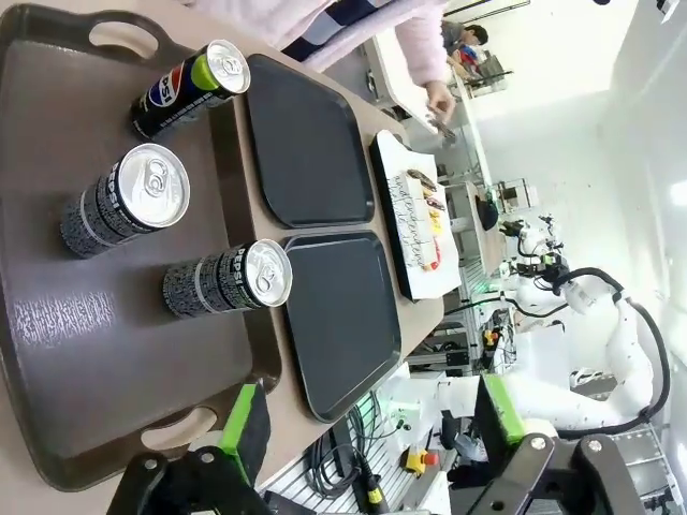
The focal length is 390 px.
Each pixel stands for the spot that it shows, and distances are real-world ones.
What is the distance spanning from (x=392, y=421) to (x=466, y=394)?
0.749ft

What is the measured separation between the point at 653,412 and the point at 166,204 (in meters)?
0.953

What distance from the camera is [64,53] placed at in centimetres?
25.2

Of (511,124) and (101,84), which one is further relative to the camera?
(511,124)

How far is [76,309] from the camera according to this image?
253mm

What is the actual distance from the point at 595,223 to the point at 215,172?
385.1 centimetres

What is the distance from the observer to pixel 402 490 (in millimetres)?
1045

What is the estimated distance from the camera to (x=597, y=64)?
2622mm

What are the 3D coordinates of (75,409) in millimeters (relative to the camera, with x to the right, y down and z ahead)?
(-205, 112, 233)

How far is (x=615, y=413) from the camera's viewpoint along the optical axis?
696 millimetres

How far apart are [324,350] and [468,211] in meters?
1.972

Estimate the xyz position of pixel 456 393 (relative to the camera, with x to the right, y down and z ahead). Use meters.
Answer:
(0.305, 0.349, 0.978)

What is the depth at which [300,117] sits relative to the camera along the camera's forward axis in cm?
59.4

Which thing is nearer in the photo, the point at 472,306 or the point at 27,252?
the point at 27,252

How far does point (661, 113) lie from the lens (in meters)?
2.051

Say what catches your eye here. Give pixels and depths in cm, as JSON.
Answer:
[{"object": "brown tray", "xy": [64, 323], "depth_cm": 24.2}]

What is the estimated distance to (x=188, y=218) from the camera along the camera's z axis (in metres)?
0.371

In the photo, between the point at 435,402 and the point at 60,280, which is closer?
the point at 60,280
